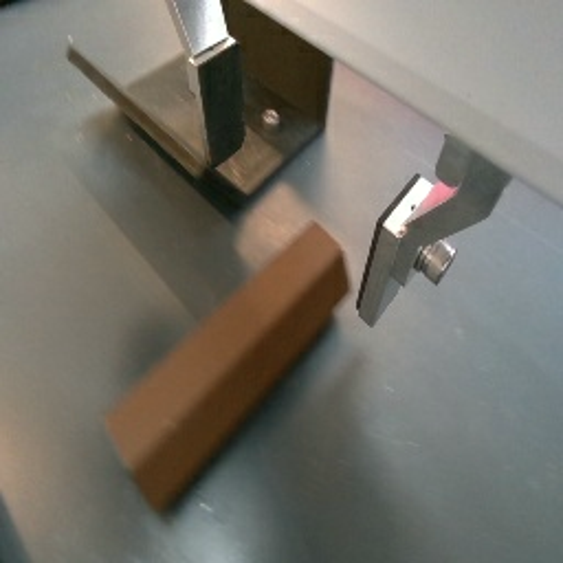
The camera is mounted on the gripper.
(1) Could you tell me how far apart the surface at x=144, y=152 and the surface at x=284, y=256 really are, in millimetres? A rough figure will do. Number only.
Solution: 125
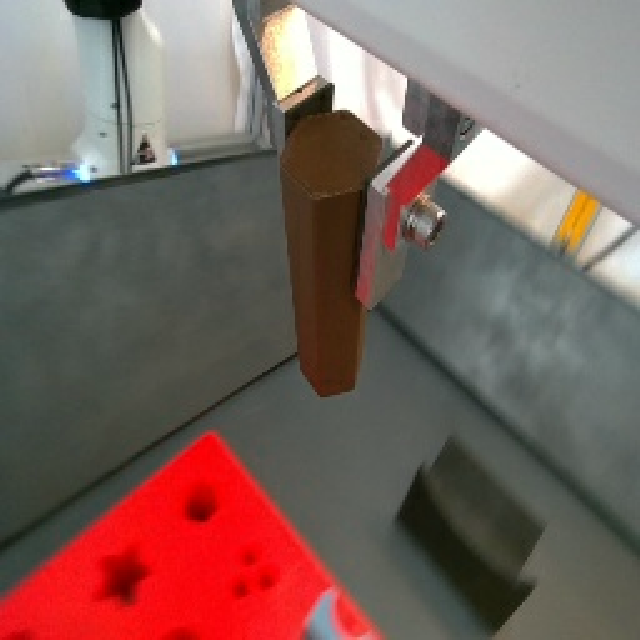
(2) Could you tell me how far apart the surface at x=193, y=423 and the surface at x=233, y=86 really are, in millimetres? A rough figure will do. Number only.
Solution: 852
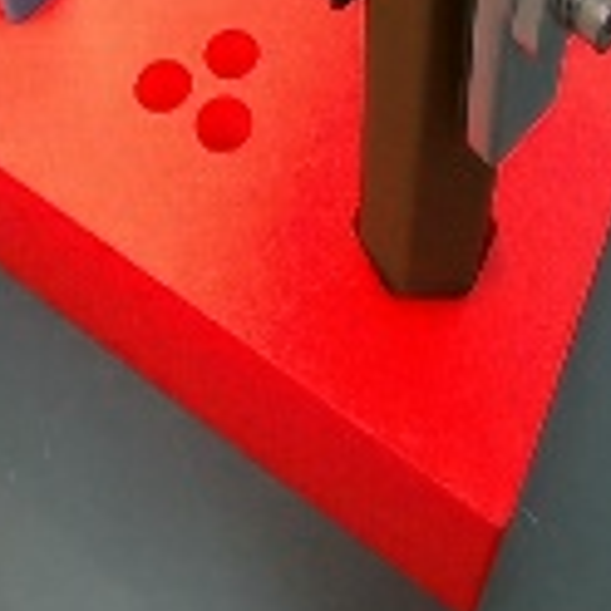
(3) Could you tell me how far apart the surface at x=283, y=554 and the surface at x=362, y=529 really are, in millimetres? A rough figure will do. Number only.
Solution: 21
